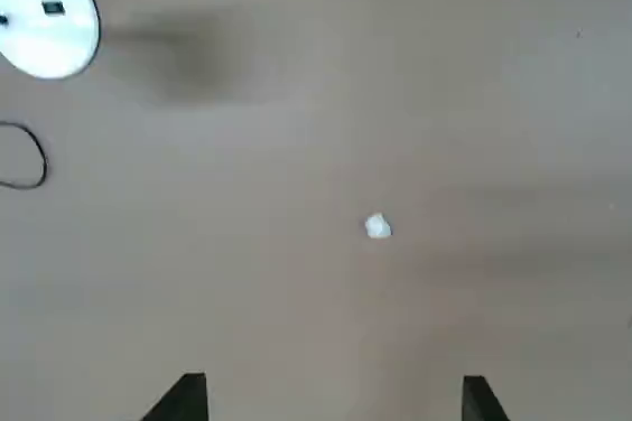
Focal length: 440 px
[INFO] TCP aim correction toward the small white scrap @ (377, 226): right by 2 cm; up by 2 cm
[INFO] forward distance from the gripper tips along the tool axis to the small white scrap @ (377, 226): 43 cm
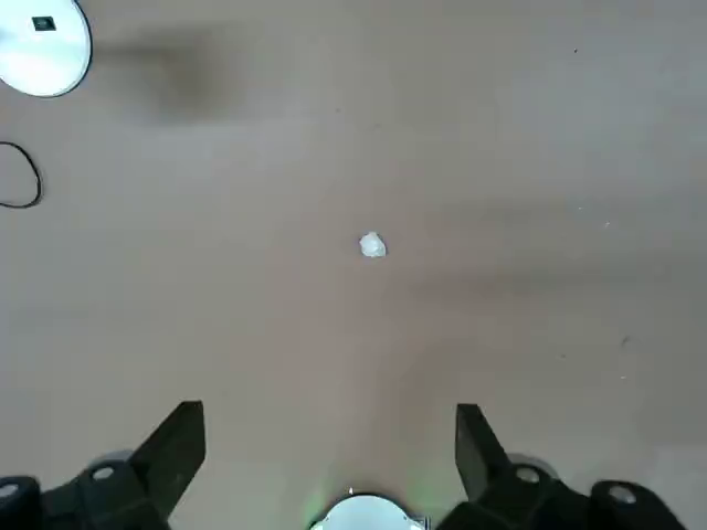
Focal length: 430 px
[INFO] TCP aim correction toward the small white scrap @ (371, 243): right by 2 cm; up by 3 cm
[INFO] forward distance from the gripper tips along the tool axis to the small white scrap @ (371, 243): 43 cm
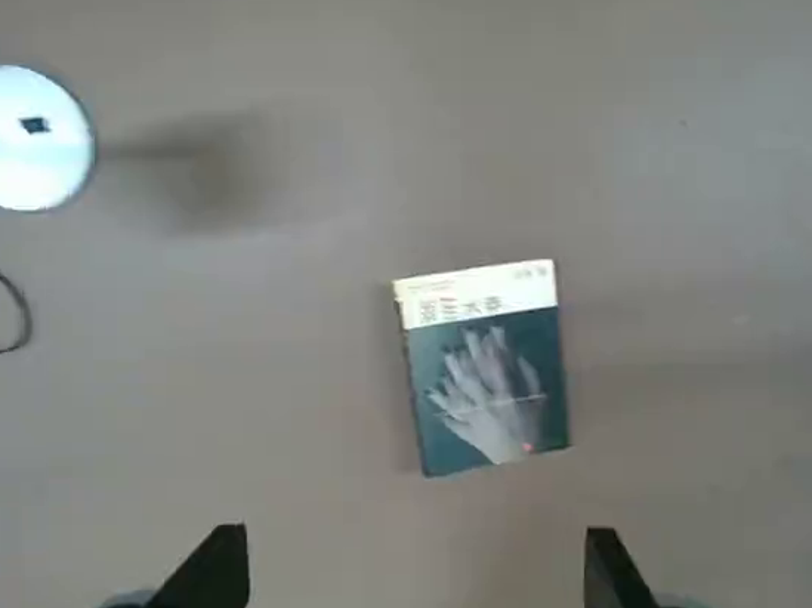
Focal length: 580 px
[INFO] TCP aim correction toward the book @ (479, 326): right by 3 cm; up by 2 cm
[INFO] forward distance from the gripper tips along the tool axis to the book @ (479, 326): 44 cm
